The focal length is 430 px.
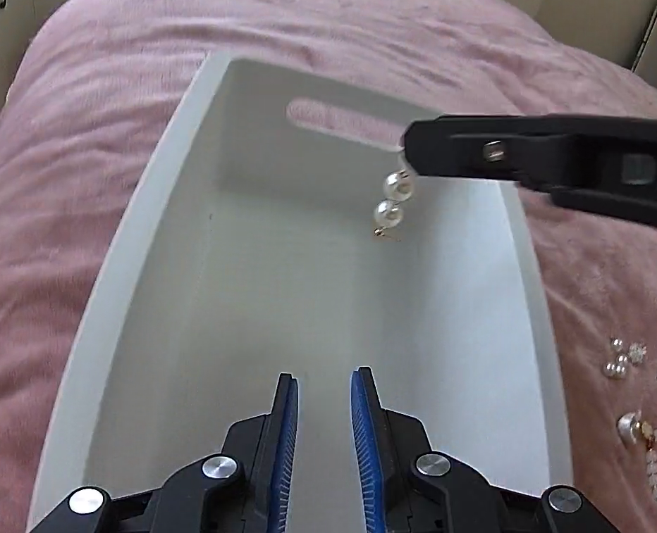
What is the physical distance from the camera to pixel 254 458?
86 millimetres

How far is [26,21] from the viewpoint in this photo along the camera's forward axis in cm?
102.9

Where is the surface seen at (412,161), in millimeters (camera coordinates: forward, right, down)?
(141, 28, -35)

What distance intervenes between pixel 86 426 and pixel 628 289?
0.436m

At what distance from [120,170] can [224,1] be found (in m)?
0.337

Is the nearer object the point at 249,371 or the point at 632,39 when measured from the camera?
the point at 249,371

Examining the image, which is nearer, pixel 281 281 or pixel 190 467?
pixel 190 467

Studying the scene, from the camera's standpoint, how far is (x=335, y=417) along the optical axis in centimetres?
22.7

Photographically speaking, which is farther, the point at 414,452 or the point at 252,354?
the point at 252,354

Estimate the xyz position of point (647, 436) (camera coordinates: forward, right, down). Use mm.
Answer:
(261, 260, 136)

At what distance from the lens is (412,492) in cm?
7.5

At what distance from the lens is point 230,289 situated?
256 millimetres

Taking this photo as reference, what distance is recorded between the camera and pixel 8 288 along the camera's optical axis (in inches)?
8.44

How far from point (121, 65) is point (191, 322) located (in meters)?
0.293

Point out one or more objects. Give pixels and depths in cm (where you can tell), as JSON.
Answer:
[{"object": "tray", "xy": [146, 242], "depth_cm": 14.2}, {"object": "pearl earring", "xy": [395, 203]}, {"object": "pink blanket", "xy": [118, 73], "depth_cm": 35.4}]

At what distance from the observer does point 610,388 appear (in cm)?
28.0

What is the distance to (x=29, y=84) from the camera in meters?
0.359

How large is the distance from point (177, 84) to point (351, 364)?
0.959 feet
